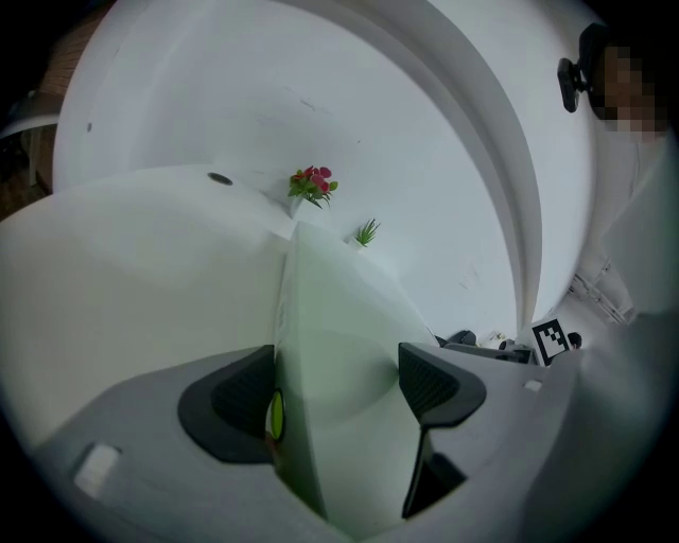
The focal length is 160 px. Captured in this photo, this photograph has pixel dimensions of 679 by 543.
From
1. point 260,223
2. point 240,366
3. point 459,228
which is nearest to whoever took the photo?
point 240,366

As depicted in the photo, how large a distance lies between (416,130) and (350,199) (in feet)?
1.06

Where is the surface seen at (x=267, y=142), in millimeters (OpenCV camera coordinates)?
(-201, -357, 358)

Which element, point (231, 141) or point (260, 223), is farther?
point (231, 141)

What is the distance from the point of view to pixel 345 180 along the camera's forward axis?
0.45 meters

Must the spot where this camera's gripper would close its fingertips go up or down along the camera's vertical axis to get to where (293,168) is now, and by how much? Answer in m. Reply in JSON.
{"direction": "up", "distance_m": 0.347}

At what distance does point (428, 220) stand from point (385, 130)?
0.35 m

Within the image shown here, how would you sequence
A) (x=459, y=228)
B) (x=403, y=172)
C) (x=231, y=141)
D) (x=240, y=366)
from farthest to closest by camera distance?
(x=459, y=228) > (x=403, y=172) > (x=231, y=141) > (x=240, y=366)

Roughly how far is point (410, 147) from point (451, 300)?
0.86m

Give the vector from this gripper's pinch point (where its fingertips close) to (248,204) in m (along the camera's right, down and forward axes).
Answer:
(-0.218, -0.206, 0.218)

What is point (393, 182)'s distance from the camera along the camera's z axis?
471mm

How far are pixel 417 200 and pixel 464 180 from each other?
24.1 centimetres

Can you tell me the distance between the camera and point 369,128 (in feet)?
1.24

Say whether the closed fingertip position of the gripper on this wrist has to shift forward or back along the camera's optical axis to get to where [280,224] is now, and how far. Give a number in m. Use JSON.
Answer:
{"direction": "forward", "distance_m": 0.243}

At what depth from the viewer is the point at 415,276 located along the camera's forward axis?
27.46 inches

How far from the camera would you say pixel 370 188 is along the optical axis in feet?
1.55

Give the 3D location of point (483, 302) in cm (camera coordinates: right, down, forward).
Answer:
(110.1, 25.5, 97.1)

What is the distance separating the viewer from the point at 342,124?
363 millimetres

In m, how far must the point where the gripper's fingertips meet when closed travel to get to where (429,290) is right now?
0.80

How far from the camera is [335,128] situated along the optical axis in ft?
1.21

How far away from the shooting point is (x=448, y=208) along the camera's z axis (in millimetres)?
544

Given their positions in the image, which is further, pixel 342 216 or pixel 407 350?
pixel 342 216

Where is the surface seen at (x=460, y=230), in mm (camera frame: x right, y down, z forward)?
(545, -175, 608)

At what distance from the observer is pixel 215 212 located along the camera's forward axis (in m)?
0.23

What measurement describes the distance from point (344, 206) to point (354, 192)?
0.180 ft

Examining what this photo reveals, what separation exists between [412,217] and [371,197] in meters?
0.18

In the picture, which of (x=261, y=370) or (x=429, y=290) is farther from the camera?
(x=429, y=290)
